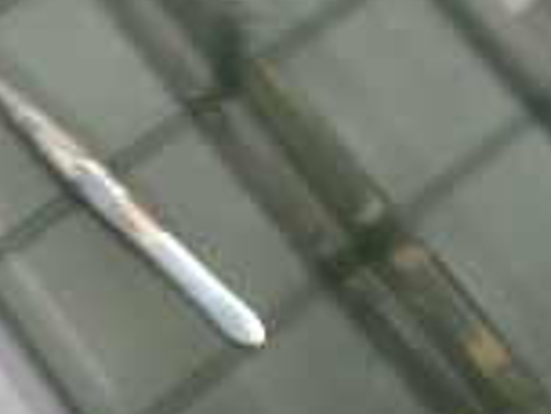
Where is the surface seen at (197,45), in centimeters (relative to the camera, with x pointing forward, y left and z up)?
(18.0, 1.8, 3.7)

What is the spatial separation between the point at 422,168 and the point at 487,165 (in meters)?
0.015

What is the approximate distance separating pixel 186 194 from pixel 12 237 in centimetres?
3.9

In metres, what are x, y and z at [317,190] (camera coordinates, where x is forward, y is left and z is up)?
(0.178, -0.009, 0.004)

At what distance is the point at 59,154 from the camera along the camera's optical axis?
17.4 cm

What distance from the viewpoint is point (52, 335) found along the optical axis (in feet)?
0.547

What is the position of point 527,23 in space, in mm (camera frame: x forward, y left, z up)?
(187, -59, 43)

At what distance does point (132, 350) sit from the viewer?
0.168m

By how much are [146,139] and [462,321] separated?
80 mm

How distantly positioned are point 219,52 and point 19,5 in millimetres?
49

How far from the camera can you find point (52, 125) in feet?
0.574

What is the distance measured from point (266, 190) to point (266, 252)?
14mm

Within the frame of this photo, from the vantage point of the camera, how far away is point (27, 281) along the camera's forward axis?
16.8cm

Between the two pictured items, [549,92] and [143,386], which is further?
[549,92]

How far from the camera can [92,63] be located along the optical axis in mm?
179

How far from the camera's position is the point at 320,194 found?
17.7cm

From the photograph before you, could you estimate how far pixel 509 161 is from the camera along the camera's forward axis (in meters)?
0.185

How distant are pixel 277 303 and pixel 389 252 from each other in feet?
0.089

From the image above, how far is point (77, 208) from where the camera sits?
0.566 feet
